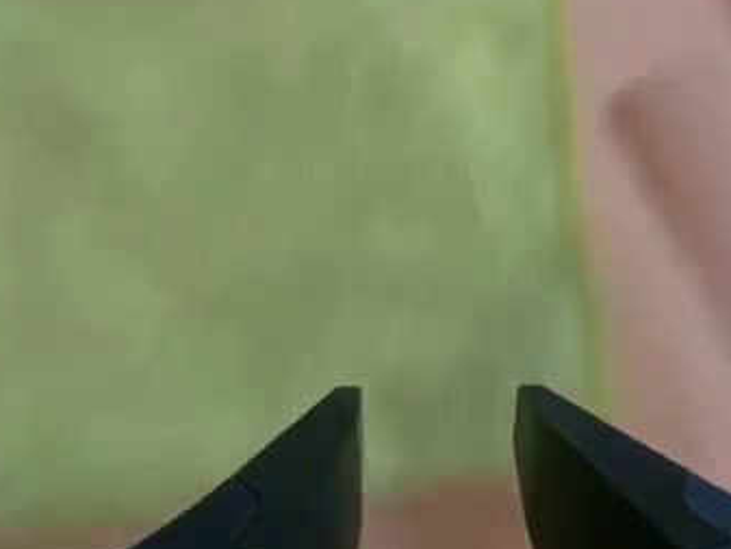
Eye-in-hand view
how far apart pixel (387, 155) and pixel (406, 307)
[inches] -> approx 1.4 inches
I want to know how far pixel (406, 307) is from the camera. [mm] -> Its depth is about 161 millimetres.
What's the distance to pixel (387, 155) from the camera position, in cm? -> Maybe 16.3 centimetres.
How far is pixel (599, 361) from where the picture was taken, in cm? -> I'd say 16.6 centimetres.
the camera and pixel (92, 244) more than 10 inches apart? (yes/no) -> no
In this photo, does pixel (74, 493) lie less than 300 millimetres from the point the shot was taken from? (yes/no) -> yes
